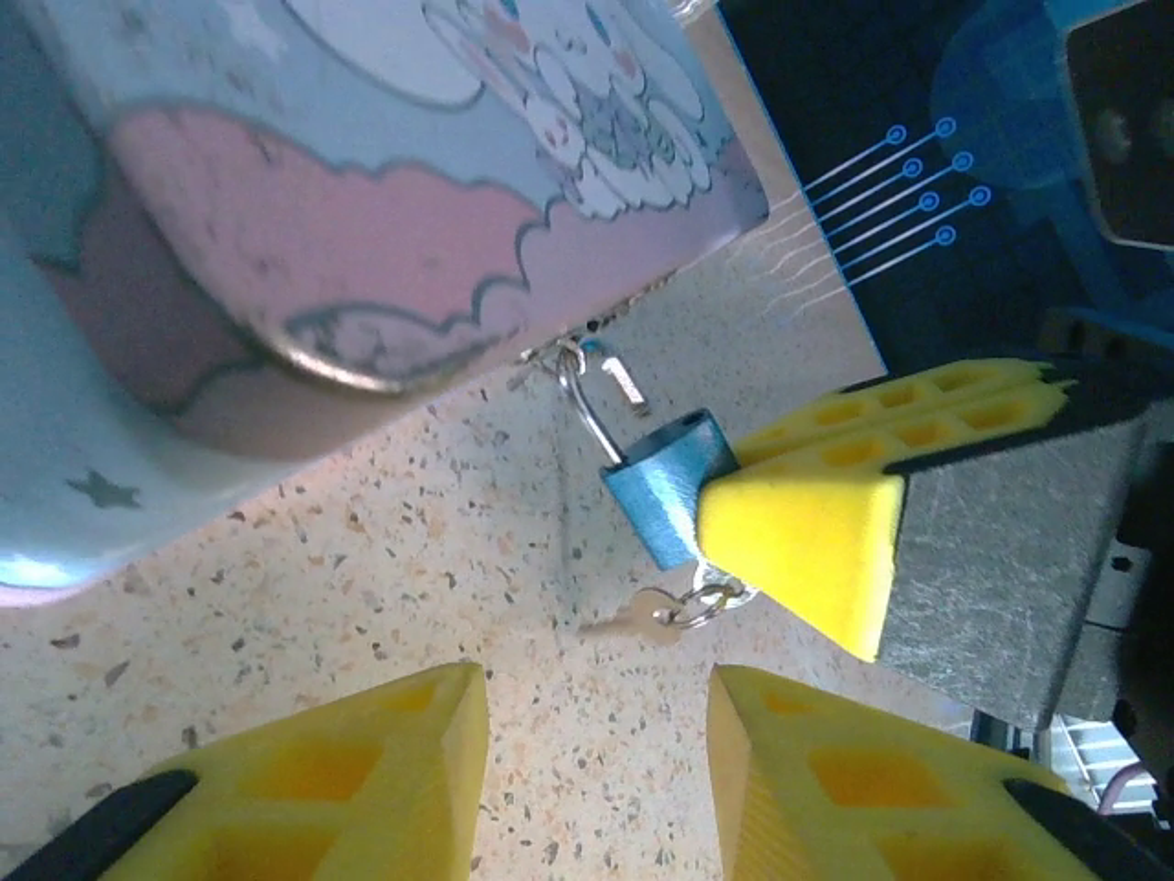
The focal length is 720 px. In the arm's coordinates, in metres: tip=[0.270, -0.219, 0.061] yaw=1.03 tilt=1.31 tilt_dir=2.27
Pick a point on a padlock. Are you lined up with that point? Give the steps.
Padlock: at (657, 492)
Where the gripper would land if it went straight down: (356, 767)
Offset right in the picture: about 0.022 m
Offset up in the picture: about 0.047 m
Picture right, in the arm's axes = (cos(yaw), sin(yaw)) = (cos(1.03), sin(1.03)) = (0.515, 0.857)
Picture up, in the arm's axes = (-sin(yaw), cos(yaw)) = (-0.857, 0.515)
Move = offset right * picture right + offset up * picture up = 0.022 * (0.515, 0.857) + 0.047 * (-0.857, 0.515) = (-0.029, 0.043) m
Goal = tip + move = (0.270, -0.219) + (-0.029, 0.043) = (0.241, -0.176) m
Distance to move = sqrt((-0.029)^2 + 0.043^2) = 0.052 m
Lined up (within 0.02 m)? 0.052 >= 0.02, so no
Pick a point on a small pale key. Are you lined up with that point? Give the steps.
Small pale key: at (641, 615)
Where the gripper would land if it went straight down: (356, 767)
Offset right in the picture: about 0.080 m
Offset up in the picture: about 0.057 m
Picture right, in the arm's axes = (cos(yaw), sin(yaw)) = (cos(1.03), sin(1.03)) = (0.515, 0.857)
Picture up, in the arm's axes = (-sin(yaw), cos(yaw)) = (-0.857, 0.515)
Move = offset right * picture right + offset up * picture up = 0.080 * (0.515, 0.857) + 0.057 * (-0.857, 0.515) = (-0.008, 0.098) m
Goal = tip + move = (0.270, -0.219) + (-0.008, 0.098) = (0.262, -0.121) m
Distance to move = sqrt((-0.008)^2 + 0.098^2) = 0.098 m
Lined up (within 0.02 m)? 0.098 >= 0.02, so no
